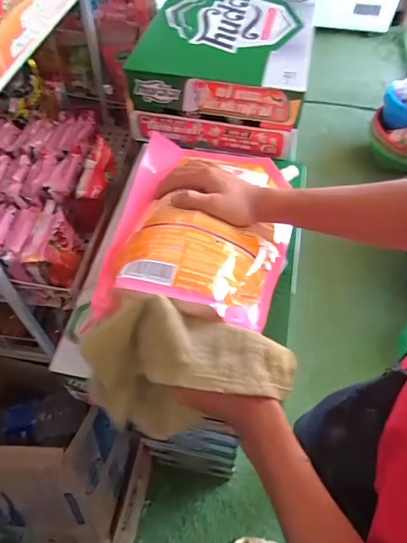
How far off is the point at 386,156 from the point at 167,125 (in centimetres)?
159.8

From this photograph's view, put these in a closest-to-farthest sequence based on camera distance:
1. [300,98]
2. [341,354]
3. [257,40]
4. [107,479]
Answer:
1. [300,98]
2. [257,40]
3. [107,479]
4. [341,354]

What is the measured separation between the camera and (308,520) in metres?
0.357

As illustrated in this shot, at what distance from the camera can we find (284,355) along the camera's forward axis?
400mm

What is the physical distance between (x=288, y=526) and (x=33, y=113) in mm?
786

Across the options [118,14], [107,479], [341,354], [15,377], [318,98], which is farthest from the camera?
[318,98]

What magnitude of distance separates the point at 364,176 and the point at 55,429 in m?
1.701

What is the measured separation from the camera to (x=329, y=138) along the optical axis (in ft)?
6.922

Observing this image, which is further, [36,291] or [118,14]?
[118,14]

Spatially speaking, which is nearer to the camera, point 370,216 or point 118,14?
point 370,216

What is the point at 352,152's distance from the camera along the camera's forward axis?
1985 millimetres

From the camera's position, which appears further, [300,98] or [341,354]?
[341,354]

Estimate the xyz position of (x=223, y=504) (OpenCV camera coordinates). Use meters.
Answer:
(0.060, 0.696, 1.228)

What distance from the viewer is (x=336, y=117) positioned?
2.235 m

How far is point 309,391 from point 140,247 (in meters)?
1.201

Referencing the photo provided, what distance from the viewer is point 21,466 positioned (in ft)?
2.266

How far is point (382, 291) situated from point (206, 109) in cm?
114.5

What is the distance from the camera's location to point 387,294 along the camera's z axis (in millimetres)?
1505

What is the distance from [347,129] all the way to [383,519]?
2148mm

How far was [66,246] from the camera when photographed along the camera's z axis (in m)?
0.631

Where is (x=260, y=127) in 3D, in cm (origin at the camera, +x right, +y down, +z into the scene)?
(8.8, -22.1, 63.1)

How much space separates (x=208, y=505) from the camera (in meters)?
1.222

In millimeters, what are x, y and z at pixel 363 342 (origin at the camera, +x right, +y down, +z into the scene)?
(589, 261, 1508)
